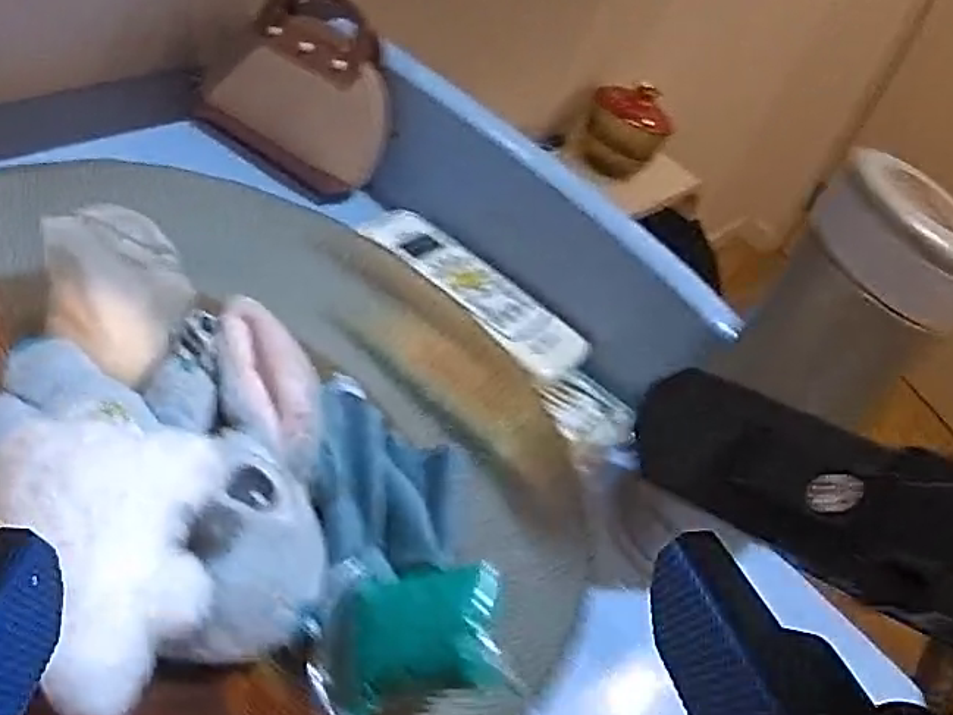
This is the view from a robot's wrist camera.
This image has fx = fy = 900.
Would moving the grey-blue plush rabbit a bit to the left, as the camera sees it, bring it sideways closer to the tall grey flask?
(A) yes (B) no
B
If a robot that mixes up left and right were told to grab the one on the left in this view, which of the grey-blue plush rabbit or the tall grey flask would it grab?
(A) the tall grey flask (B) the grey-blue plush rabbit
A
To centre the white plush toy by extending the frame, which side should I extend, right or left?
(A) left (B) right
A
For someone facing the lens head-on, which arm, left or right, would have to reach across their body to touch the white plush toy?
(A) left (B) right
A
